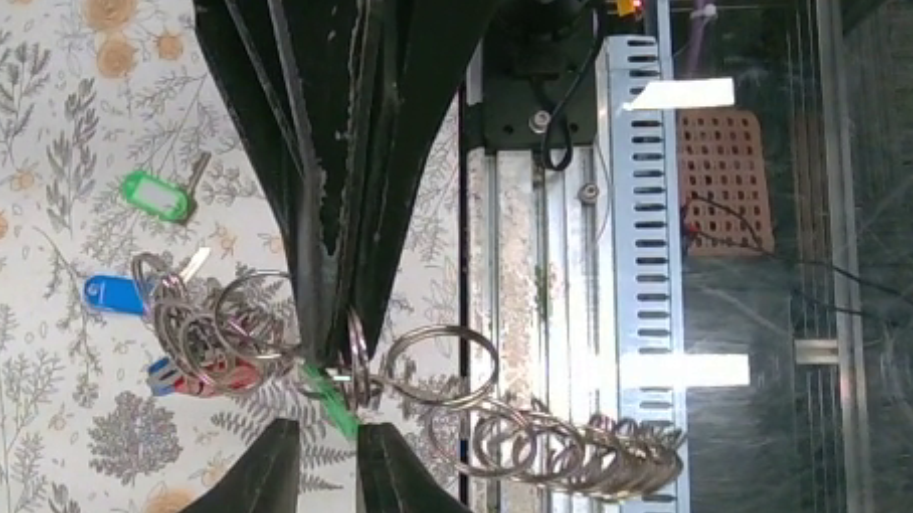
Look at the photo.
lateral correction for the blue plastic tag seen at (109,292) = left
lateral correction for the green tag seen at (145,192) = left
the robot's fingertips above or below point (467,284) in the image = below
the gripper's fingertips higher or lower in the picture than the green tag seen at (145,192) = lower
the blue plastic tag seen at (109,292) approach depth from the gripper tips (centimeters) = 26.7
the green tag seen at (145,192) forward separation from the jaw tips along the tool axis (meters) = 0.330
